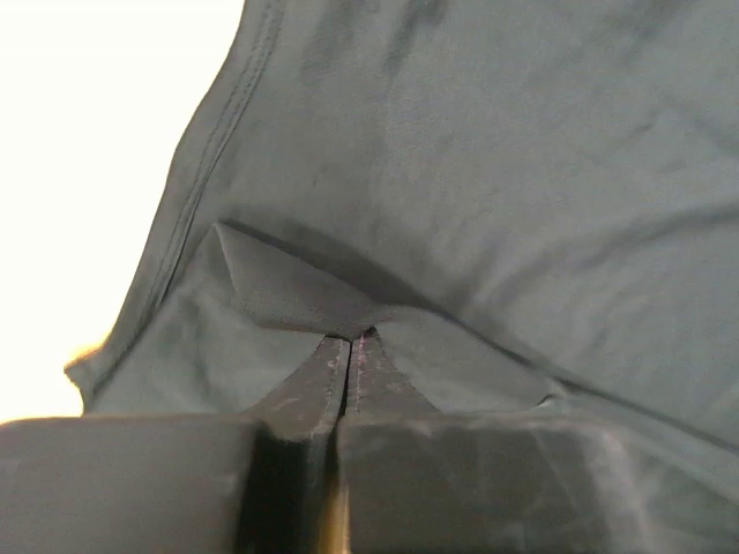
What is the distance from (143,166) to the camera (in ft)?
0.586

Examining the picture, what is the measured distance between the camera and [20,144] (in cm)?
17.0

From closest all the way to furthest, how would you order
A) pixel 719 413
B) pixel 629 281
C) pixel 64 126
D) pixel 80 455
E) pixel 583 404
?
1. pixel 80 455
2. pixel 64 126
3. pixel 629 281
4. pixel 583 404
5. pixel 719 413

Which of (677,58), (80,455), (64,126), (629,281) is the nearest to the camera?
(80,455)

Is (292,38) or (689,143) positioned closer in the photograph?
(292,38)

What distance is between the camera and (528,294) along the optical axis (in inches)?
8.86

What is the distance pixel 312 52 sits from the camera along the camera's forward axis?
0.565 ft

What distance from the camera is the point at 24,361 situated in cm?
20.1

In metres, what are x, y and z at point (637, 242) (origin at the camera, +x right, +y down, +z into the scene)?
(0.132, -0.020, 0.223)

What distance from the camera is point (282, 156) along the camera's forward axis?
185mm

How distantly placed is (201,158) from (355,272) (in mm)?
81

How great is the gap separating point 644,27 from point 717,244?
116mm

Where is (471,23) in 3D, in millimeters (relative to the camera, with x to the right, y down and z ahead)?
(39, -102, 176)

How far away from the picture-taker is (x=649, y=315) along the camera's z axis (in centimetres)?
24.0

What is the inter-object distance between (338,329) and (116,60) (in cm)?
13.3

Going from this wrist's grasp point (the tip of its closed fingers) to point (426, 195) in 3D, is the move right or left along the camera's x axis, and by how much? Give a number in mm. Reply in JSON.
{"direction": "right", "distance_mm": 30}

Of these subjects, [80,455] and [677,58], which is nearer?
[80,455]

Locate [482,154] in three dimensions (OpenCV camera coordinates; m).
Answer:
(0.048, -0.056, 0.196)

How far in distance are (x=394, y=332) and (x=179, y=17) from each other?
0.151 meters

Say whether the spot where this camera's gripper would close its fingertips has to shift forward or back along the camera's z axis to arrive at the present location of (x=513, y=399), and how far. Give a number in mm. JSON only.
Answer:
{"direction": "back", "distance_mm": 65}

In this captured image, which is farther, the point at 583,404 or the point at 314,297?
the point at 583,404

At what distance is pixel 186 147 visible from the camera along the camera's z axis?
0.585 ft

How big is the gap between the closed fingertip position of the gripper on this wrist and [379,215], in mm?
69

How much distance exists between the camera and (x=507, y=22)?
17.8 cm

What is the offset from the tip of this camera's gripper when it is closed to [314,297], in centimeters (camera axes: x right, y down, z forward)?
(-1.9, -1.0, 4.4)

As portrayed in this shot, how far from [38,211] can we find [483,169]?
18.5cm

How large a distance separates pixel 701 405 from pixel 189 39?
0.330 meters
